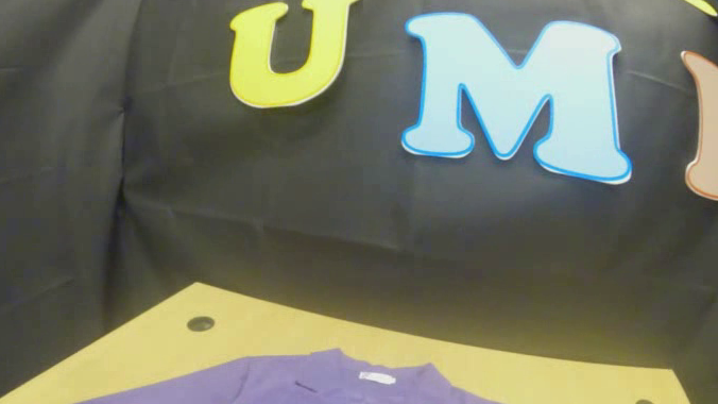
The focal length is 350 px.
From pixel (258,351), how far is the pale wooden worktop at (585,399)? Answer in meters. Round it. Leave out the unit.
0.52

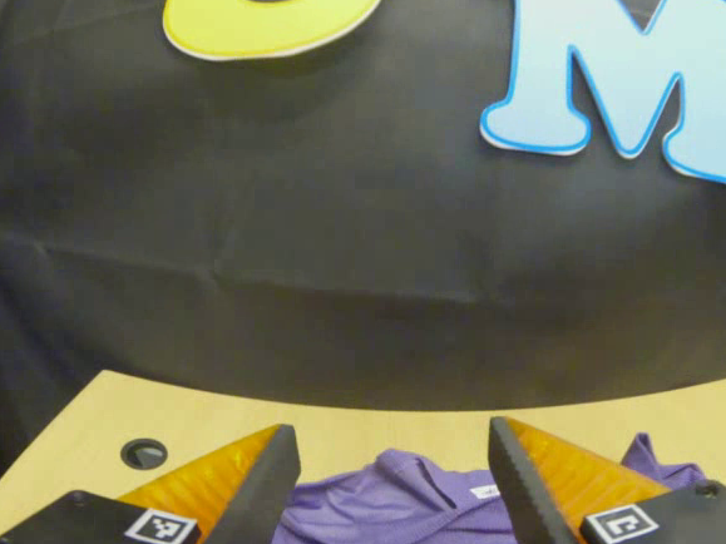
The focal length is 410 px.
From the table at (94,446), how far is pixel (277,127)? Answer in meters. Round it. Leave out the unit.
0.48

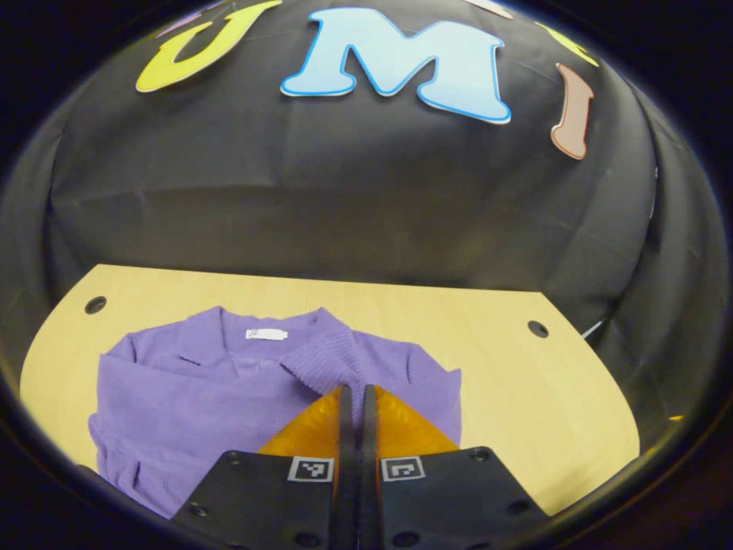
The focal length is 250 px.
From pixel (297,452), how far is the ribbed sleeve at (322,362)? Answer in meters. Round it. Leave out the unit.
0.09

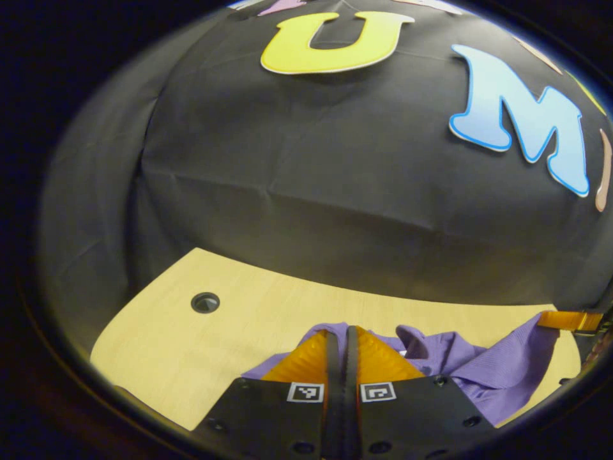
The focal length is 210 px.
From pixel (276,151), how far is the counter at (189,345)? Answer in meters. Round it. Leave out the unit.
0.42

